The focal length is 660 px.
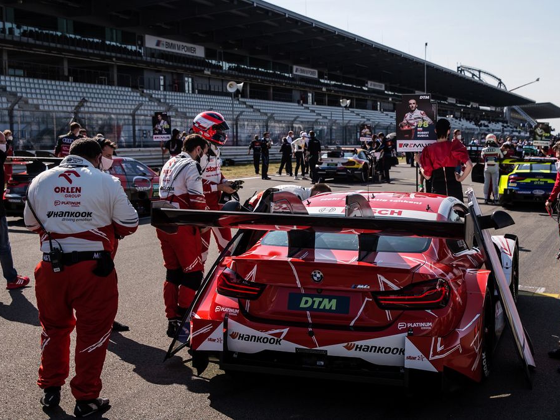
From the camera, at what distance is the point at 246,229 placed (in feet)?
14.7

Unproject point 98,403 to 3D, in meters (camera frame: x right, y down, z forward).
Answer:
(-1.12, 1.19, 4.09)

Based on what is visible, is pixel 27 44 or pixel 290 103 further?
pixel 290 103

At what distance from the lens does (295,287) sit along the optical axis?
3989mm

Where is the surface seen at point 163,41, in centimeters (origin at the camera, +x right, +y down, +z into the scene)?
(-762, -1102, 4319)

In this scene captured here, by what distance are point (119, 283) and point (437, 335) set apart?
497 centimetres

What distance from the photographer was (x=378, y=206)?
203 inches

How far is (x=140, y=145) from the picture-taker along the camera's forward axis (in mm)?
29468

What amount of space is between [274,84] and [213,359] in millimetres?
52393

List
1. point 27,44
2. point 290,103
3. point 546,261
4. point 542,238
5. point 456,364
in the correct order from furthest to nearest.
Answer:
point 290,103 → point 27,44 → point 542,238 → point 546,261 → point 456,364

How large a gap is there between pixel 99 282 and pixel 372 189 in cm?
1721

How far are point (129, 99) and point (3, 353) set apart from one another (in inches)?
1326

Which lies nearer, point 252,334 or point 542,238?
point 252,334

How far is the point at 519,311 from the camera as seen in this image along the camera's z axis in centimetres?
646

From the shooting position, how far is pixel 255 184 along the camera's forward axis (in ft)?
75.2

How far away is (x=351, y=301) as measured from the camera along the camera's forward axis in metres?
3.88

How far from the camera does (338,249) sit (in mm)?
4295

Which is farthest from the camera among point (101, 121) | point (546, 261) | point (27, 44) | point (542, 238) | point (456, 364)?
point (27, 44)

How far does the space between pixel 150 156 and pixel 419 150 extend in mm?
17168

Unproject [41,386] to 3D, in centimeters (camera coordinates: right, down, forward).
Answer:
(-148, 110, 414)

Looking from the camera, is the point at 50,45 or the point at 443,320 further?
the point at 50,45

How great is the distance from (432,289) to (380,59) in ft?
209

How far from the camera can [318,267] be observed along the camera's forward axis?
156 inches
